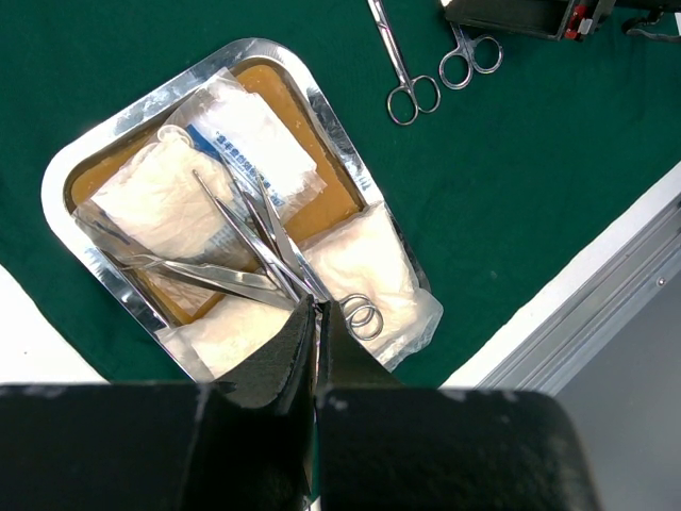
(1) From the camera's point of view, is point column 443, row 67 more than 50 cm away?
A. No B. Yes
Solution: A.
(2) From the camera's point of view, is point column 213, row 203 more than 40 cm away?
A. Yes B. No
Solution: B.
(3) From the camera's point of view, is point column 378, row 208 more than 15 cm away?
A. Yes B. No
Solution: A.
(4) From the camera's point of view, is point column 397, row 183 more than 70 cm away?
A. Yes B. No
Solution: B.
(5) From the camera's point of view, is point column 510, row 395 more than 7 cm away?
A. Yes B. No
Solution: B.
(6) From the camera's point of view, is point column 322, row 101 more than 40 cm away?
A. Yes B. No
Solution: B.
